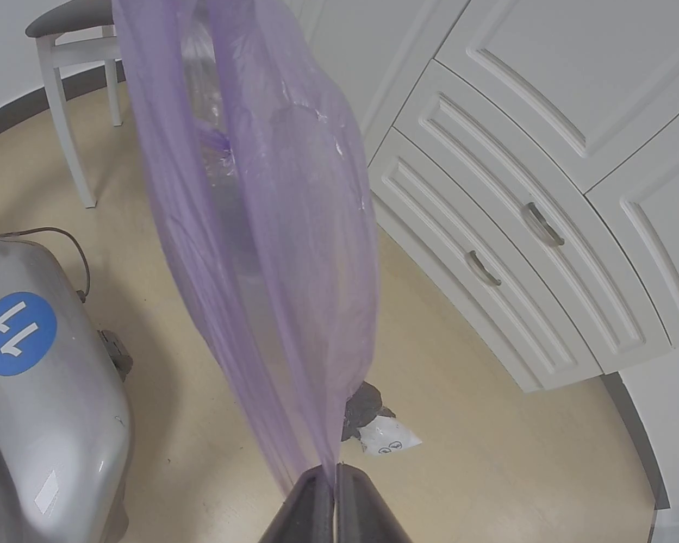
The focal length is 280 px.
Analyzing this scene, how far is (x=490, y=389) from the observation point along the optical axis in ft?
2.23

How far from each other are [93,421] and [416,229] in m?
0.76

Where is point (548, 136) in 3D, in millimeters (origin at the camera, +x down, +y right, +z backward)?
(-266, 386, -444)

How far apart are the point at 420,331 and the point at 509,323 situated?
243mm

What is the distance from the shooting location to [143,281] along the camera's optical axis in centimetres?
50.3

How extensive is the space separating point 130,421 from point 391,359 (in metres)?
0.52

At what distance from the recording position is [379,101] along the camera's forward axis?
64.6cm

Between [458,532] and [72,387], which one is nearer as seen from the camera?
[72,387]

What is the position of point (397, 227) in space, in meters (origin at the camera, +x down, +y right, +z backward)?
(-0.126, 0.164, -0.798)

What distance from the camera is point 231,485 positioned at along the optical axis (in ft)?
1.20

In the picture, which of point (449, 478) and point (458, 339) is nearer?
point (449, 478)

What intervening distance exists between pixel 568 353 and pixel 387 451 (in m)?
0.52

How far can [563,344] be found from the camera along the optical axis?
57.6cm

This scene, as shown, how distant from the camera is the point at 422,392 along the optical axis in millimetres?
599

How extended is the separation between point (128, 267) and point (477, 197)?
0.77m

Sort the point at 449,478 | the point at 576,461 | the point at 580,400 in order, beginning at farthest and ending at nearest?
the point at 580,400 > the point at 576,461 > the point at 449,478

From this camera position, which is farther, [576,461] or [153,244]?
[576,461]

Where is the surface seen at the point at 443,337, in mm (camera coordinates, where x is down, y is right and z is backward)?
(169, 279, -709)

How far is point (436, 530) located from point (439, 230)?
706mm

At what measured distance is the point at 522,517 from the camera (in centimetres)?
50.0

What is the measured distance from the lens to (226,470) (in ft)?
1.24

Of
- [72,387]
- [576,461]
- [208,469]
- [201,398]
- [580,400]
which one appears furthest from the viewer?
[580,400]

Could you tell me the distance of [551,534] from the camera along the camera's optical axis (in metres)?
0.49
